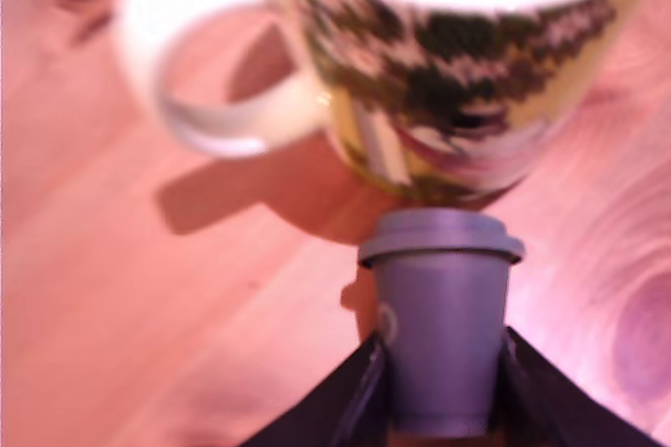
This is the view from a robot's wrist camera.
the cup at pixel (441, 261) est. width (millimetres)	26
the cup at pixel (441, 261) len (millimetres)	44
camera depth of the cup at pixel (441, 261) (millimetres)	111
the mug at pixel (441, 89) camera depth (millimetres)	101
